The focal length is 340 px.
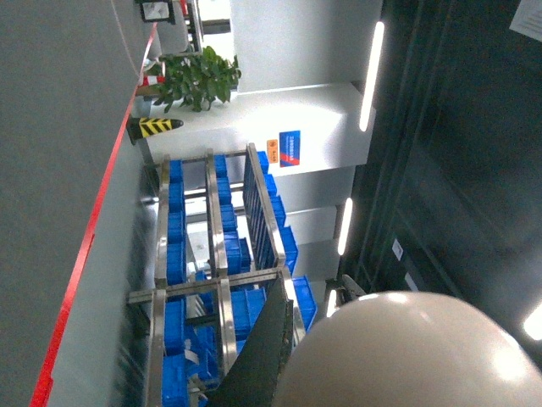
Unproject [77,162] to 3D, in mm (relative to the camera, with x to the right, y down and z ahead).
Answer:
(-359, -87, 604)

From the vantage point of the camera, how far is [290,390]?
74mm

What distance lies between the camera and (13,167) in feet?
1.38

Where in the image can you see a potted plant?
(199,76)

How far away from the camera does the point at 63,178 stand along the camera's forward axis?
1.786 ft

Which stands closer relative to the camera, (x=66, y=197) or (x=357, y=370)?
(x=357, y=370)

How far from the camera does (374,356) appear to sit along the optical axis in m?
0.07

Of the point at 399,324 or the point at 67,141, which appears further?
the point at 67,141

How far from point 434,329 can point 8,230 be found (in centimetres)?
47.0

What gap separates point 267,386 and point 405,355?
29 mm

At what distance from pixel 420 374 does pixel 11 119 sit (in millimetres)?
539

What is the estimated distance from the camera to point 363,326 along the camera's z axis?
0.08m

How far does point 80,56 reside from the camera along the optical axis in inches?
27.14

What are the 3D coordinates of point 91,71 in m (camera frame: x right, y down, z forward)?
(-0.413, -0.309, 0.749)

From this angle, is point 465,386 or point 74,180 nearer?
point 465,386

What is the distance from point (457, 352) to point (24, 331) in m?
0.47

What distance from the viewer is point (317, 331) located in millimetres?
83

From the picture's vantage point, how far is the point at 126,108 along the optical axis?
983mm
